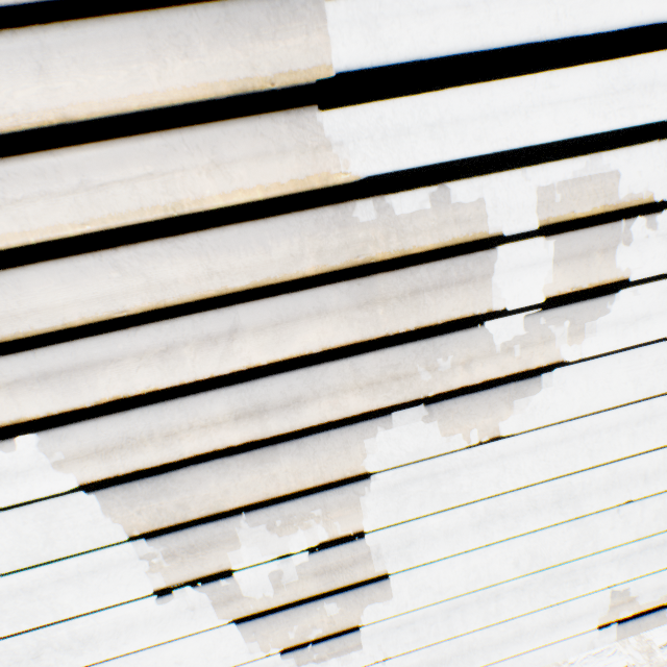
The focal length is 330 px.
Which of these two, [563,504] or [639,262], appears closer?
[639,262]

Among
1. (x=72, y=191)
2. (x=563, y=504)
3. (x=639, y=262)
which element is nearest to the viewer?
(x=72, y=191)

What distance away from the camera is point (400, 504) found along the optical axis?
47.8 inches

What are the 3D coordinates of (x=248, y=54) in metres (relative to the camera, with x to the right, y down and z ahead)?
(-0.20, -0.66, 0.79)

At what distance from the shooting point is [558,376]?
46.0 inches

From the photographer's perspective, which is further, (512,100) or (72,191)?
(512,100)

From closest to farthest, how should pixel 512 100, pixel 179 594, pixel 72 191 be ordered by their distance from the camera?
pixel 72 191 < pixel 512 100 < pixel 179 594

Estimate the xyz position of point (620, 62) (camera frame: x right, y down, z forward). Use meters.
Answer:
(0.79, -0.75, 0.92)

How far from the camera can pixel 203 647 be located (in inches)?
49.4

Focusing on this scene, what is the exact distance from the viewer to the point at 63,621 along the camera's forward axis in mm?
1132

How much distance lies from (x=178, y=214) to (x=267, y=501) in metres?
0.93

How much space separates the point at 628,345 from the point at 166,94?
5.29 ft

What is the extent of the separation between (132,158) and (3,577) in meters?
1.34

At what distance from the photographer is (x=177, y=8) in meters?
0.75

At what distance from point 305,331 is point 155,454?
0.60 m

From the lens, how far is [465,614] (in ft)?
4.66

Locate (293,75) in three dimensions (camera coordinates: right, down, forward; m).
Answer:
(-0.10, -0.63, 0.82)

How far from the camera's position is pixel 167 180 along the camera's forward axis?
0.84 m

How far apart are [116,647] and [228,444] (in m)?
0.91

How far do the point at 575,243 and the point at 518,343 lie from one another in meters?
0.35

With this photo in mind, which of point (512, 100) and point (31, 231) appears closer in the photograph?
point (31, 231)

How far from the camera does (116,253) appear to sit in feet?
2.83

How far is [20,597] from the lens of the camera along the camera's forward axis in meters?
1.08
